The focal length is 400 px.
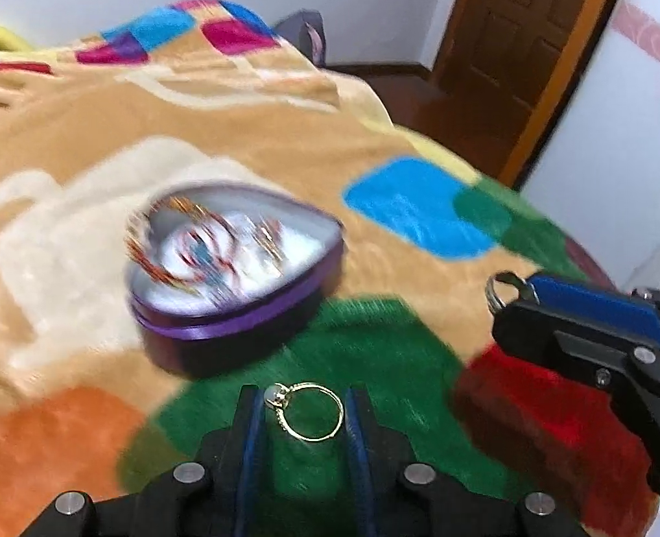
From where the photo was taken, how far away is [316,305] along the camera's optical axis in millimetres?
180

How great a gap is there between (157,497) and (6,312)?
0.531 feet

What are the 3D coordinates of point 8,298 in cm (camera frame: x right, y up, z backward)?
(-16.8, -1.2, -15.9)

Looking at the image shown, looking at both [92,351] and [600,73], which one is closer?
[92,351]

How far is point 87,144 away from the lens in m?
0.23

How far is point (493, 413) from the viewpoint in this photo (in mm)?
166

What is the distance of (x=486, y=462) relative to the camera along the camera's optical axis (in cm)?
14.9

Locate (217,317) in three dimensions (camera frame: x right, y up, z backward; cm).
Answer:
(-4.1, -1.8, -14.1)

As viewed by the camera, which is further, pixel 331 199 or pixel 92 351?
pixel 331 199

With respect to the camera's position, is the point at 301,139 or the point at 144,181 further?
the point at 301,139

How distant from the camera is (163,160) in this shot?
25.0cm

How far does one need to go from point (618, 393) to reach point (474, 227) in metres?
0.19

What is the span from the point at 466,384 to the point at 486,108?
199.6 cm

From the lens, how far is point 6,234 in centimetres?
18.6

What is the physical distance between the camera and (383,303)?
0.609 feet

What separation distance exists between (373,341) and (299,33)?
1.38m

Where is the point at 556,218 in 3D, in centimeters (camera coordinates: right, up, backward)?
(72.1, 16.8, -111.9)

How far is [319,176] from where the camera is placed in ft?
0.88

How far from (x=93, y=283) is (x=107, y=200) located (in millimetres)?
66

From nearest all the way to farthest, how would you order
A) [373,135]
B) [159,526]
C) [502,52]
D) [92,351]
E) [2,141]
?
[159,526] → [92,351] → [2,141] → [373,135] → [502,52]

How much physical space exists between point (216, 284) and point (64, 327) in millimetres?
81

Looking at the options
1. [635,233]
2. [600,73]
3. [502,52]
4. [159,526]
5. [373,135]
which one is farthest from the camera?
[502,52]

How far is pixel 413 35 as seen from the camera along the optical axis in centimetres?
185.5
